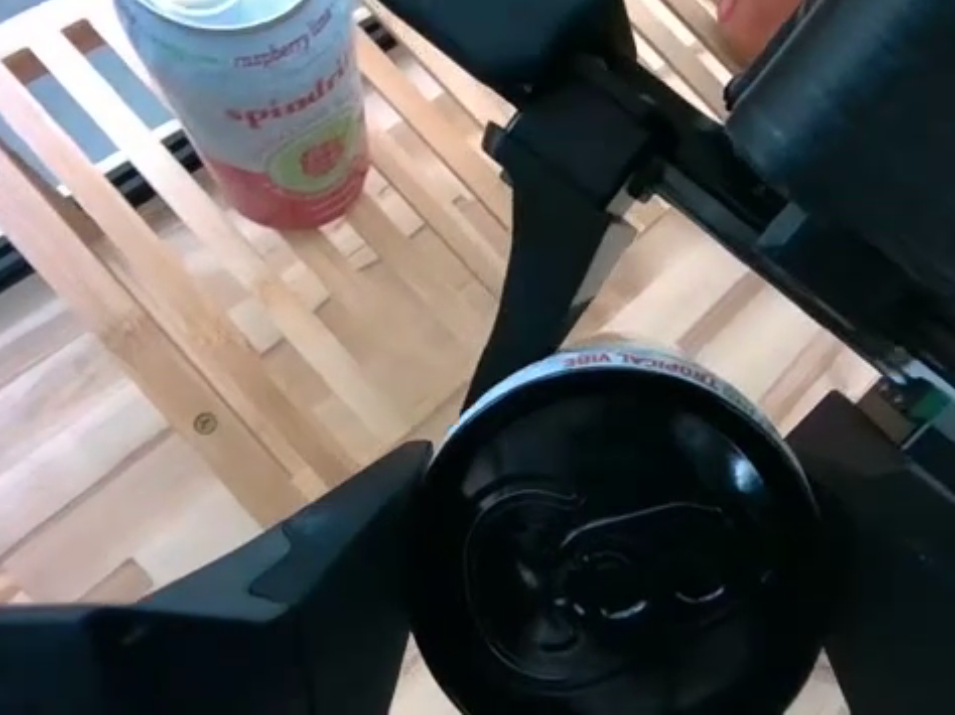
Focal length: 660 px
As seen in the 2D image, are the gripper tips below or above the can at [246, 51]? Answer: Below
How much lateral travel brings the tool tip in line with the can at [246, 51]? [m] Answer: Left: 0.09 m
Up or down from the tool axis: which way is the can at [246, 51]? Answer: Up
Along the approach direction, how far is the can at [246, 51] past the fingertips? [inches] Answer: 4 in
